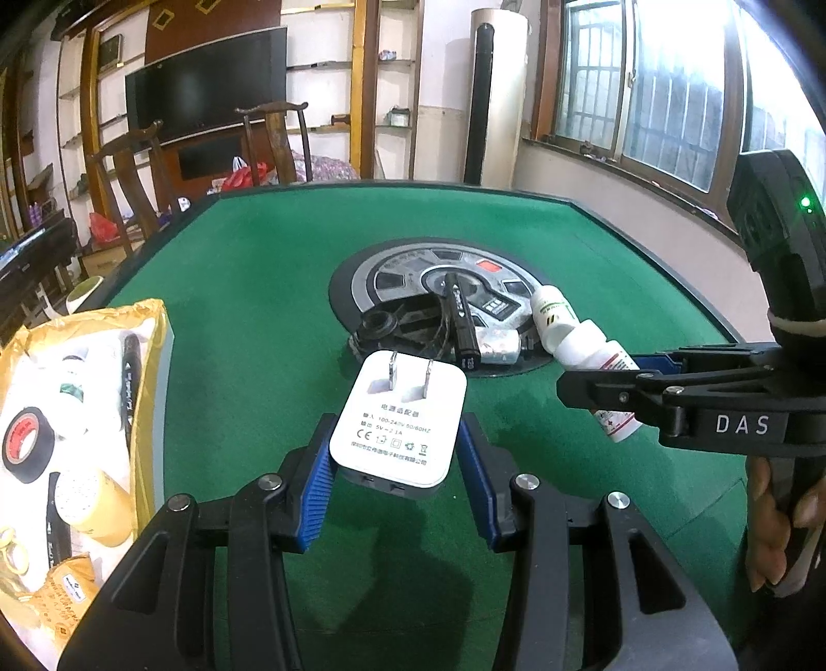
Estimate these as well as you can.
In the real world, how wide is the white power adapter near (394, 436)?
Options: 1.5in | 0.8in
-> 1.5in
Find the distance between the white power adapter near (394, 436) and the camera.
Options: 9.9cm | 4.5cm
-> 9.9cm
